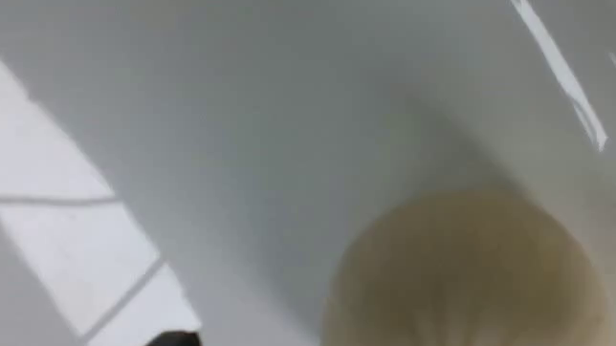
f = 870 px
- The spot at column 350, row 218 is how far from the camera? Answer in cm. No need to be exact. Write numbers in words.
- Eighteen centimetres
- What's the distance to the spot at column 67, row 23 from the camera position? Answer in cm. No need to be exact. Write numbers in words.
- Twenty centimetres
- Hey, which is nearer the camera, the spot at column 55, row 92 or the spot at column 573, row 16?
- The spot at column 573, row 16
